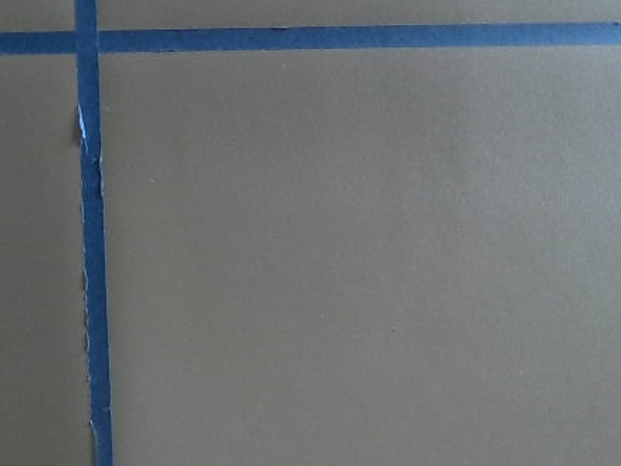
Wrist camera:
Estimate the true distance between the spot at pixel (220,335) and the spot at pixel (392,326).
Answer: About 0.083 meters
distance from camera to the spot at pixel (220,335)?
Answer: About 0.304 meters
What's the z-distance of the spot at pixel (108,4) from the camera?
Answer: About 0.293 meters
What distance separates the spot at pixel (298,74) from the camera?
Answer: About 0.304 meters
